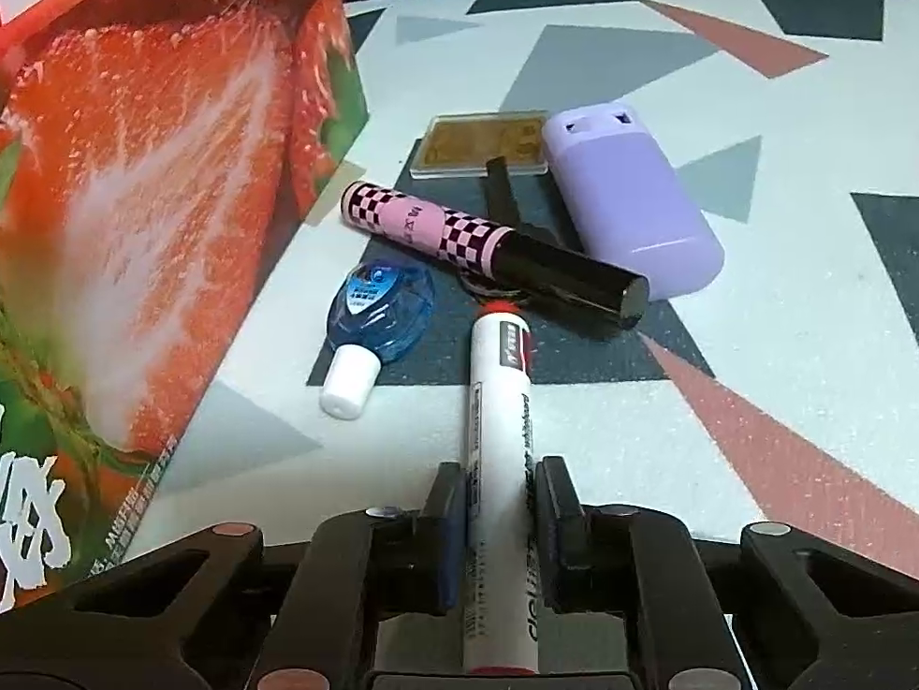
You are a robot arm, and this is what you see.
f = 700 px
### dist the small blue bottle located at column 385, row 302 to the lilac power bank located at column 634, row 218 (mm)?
It's about 82 millimeters.

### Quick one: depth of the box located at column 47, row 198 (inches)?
About 6 inches from the camera.

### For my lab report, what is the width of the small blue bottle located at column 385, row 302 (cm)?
Approximately 3 centimeters.

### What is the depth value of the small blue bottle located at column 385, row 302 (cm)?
21 centimeters from the camera.

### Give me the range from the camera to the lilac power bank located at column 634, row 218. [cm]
It's about 22 centimeters away.

